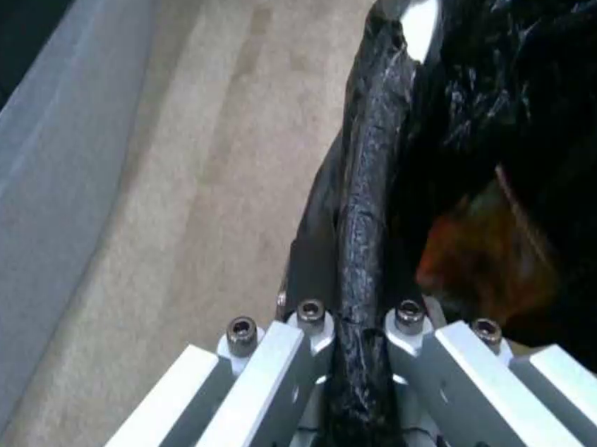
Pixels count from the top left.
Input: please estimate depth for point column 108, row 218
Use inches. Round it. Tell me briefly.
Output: Roughly 22 in.
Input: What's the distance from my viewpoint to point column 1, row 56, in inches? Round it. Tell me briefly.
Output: Maybe 15 in.
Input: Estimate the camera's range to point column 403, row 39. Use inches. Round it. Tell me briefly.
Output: 5 in from the camera.
